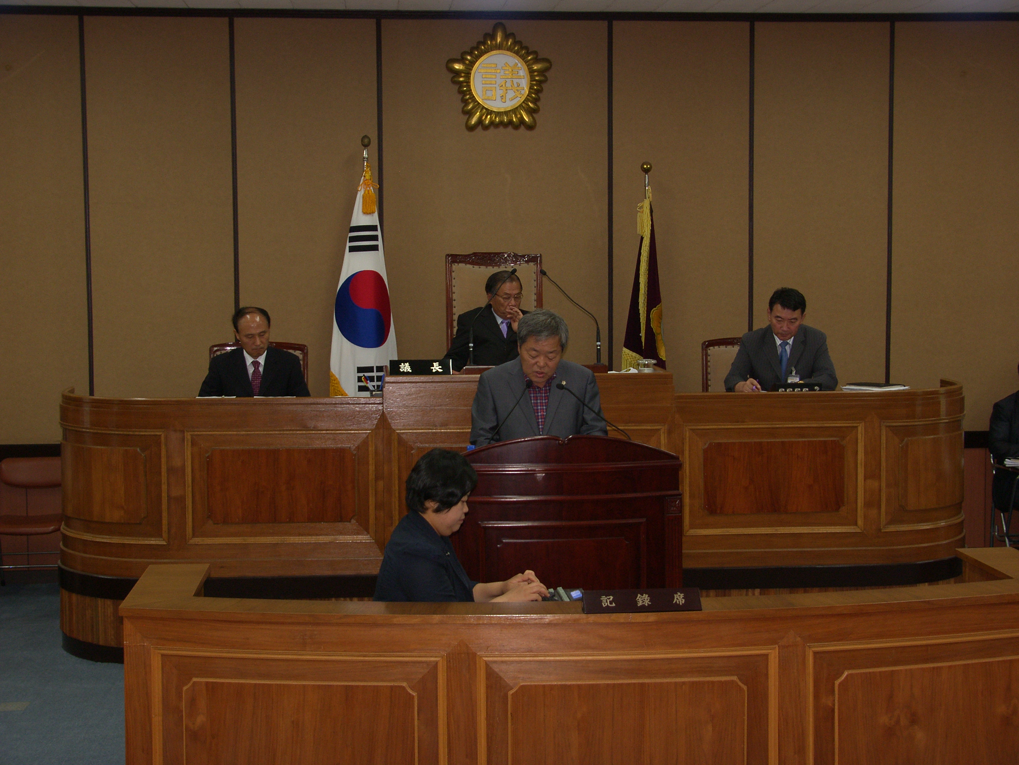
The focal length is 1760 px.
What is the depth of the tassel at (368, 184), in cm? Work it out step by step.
Edges: (368, 161), (368, 214)
Actual size: about 26.4 cm
Apparent size = 214 - 161 = 53 px
Distance = focal length * actual size / apparent size = 1760 * 26.4 / 53 = 876.7 cm
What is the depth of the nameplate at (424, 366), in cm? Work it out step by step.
Edges: (388, 367), (451, 366)
Actual size: about 27.5 cm
Apparent size = sqrt((451 - 388)^2 + (367 - 366)^2) = 63 px
Distance = focal length * actual size / apparent size = 1760 * 27.5 / 63 = 768.3 cm
